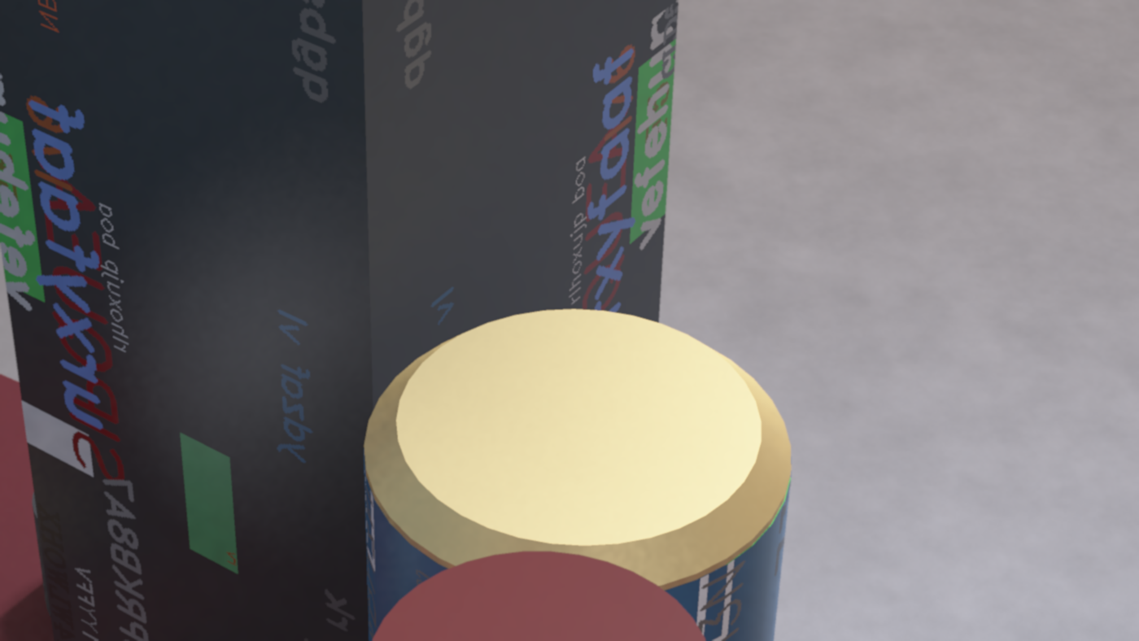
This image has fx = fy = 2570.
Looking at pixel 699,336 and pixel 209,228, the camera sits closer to pixel 209,228.
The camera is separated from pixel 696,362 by thirteen inches.
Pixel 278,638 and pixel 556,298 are three inches apart.
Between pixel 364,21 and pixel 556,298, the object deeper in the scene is pixel 556,298.
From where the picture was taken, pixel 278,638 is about fifteen inches away.
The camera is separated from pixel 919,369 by seventy-three inches.
